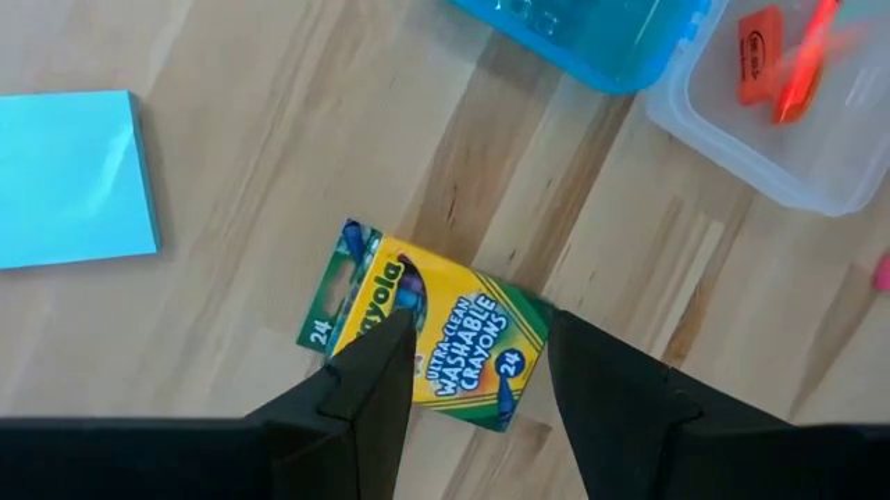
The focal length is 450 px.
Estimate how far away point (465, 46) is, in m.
0.24
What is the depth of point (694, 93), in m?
0.26
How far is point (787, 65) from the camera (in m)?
0.27
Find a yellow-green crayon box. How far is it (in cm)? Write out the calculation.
Position in the image: (480, 318)
Edges: (322, 285), (530, 372)
Apparent size = √((530 - 322)² + (372 - 285)²) = 225 px
Real size ≈ 11.9 cm
Depth = focal length · real size / apparent size = 450 · 11.9 / 225 = 23.8 cm
